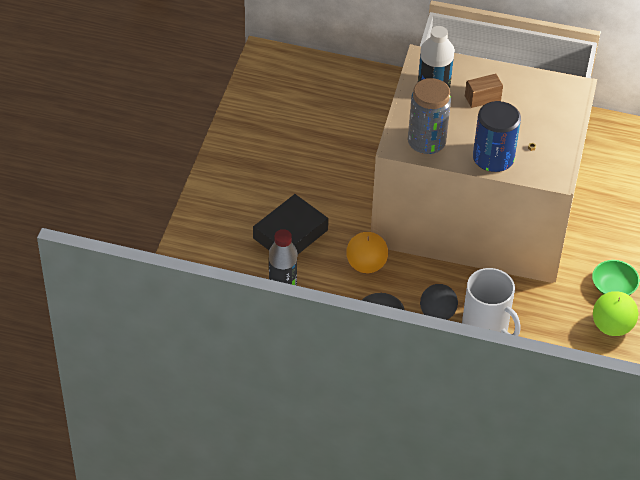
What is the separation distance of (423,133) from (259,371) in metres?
0.595

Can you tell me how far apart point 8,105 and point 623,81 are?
1866mm

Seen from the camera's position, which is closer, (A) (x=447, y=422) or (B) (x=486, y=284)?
(A) (x=447, y=422)

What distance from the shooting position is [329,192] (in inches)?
132.56

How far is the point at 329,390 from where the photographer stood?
2.683m

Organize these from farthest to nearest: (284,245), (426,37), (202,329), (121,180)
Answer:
(121,180), (426,37), (284,245), (202,329)

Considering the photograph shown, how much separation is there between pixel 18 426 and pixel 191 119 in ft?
3.396

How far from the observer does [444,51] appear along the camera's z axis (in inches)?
122.22

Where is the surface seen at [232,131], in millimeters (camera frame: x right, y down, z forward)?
(-173, -214, 3463)

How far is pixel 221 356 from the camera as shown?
269.1 cm

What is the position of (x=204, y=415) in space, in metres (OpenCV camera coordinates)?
(-0.186, 0.283, 2.832)

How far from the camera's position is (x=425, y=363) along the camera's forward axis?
8.411 ft

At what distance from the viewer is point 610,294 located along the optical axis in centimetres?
313.5

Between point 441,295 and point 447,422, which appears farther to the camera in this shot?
point 441,295

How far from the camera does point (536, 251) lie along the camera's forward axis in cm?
318.1

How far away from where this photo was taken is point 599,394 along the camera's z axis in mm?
2508

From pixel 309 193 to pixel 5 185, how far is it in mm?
1369
